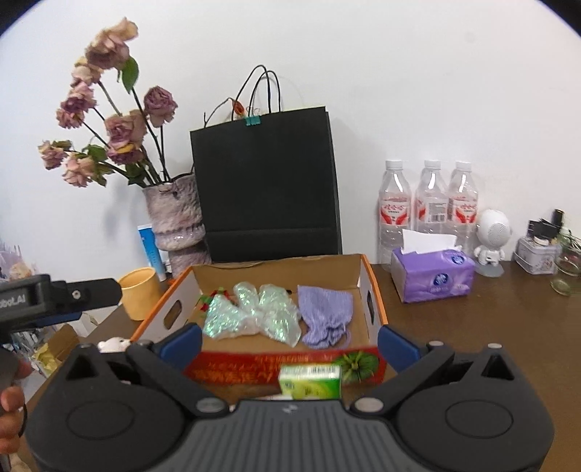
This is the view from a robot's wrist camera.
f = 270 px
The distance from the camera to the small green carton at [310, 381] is 26cm.
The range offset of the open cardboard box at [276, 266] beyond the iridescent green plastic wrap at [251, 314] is 9cm.
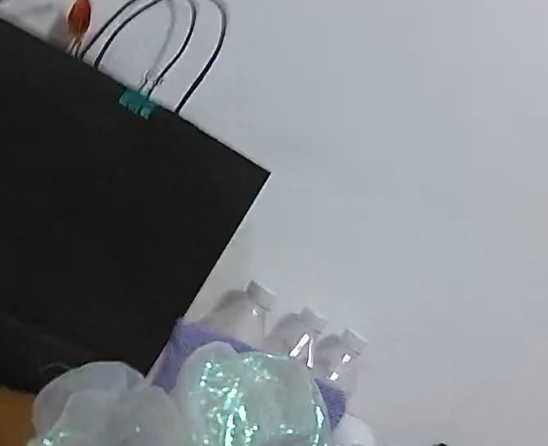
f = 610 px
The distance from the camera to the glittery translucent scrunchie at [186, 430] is 11cm.
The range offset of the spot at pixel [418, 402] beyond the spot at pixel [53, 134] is 41cm.
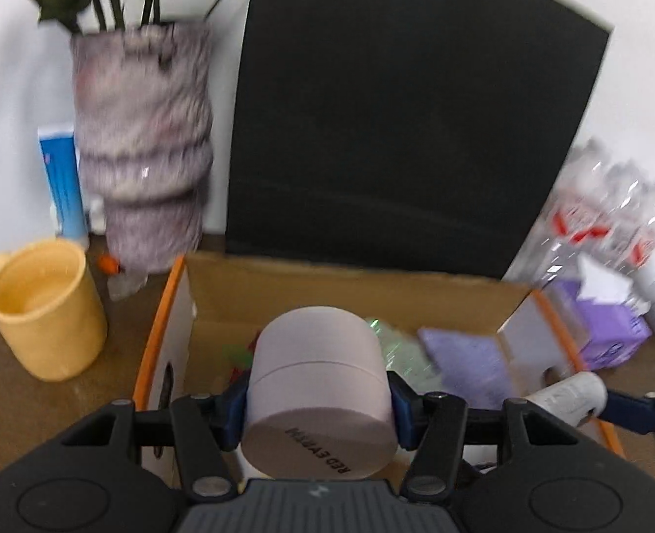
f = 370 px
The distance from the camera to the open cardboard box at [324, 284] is 29cm.
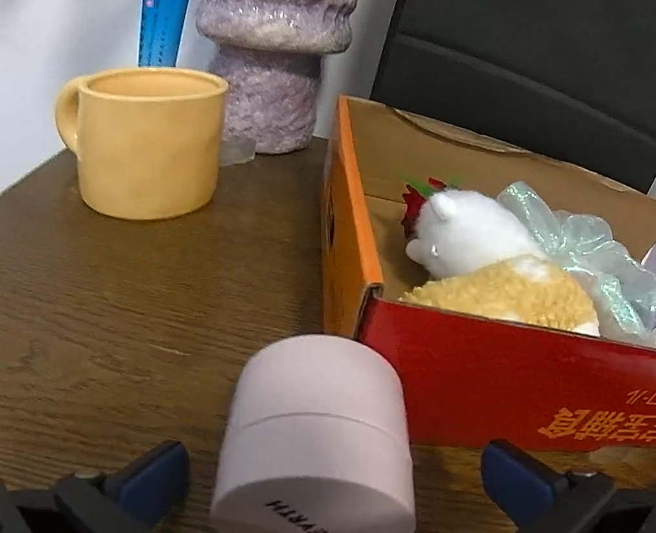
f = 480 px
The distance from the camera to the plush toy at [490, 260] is 21cm.
